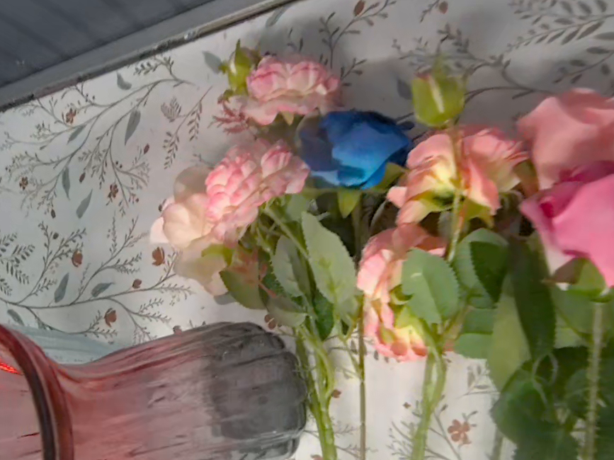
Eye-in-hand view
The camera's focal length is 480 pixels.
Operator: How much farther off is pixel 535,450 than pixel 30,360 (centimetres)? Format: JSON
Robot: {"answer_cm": 8.0}
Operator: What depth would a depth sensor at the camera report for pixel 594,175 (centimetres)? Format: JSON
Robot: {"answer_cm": 22.5}
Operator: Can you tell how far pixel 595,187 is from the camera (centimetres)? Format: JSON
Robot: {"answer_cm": 21.9}
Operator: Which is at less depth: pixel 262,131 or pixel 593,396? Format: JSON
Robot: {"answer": "pixel 593,396"}
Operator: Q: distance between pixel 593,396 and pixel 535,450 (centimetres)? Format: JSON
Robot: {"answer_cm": 3.7}
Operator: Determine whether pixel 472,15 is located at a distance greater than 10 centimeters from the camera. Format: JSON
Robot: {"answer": true}
